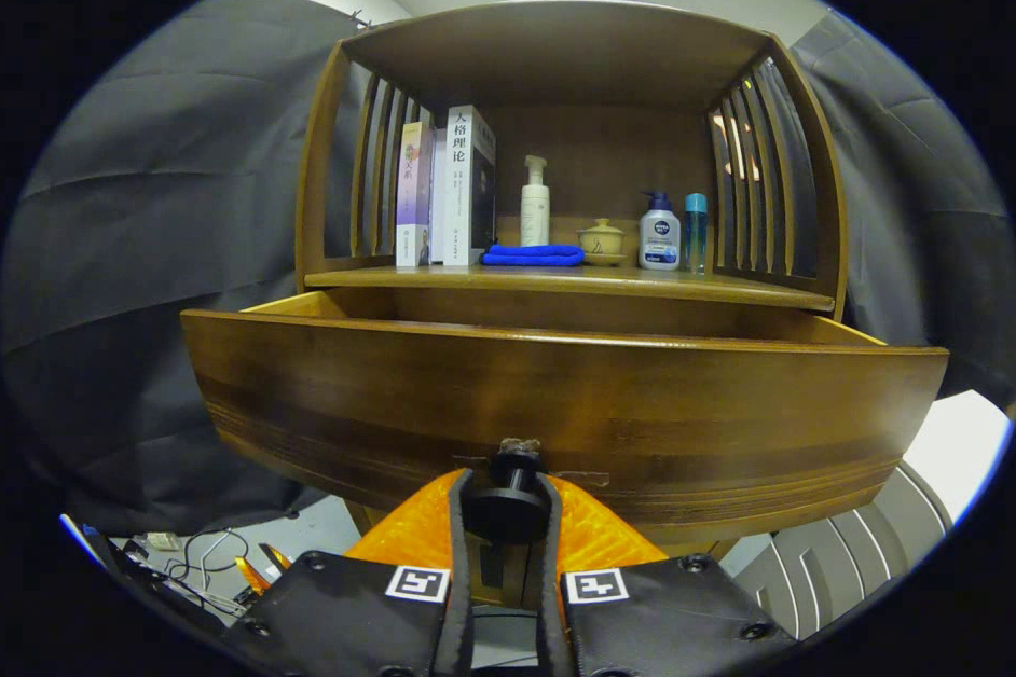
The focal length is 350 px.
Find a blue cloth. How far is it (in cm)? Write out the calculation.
Position in the image: (503, 254)
Endpoints: (483, 255), (582, 255)
Size in the image = 582 − 483 = 99 px
Actual size ≈ 13.5 cm
Depth = focal length × actual size / size in the image = 350 × 13.5 / 99 = 47.7 cm
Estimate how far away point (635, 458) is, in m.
0.15
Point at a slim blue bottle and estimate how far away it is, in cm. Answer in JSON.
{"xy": [695, 203], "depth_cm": 45.0}
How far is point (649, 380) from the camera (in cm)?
14.0
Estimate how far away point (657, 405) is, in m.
0.14
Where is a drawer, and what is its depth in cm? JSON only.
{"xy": [728, 413], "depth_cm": 13.9}
